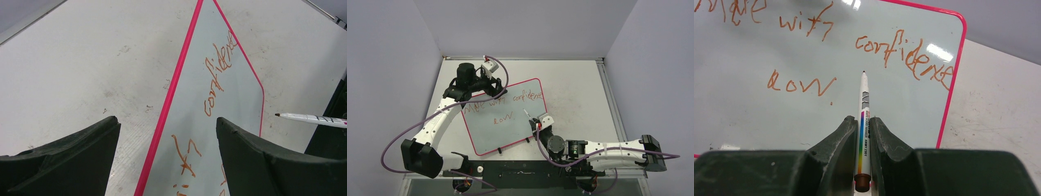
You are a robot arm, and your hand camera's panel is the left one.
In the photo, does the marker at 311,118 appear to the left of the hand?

no

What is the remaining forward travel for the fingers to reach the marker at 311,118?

0.032 m

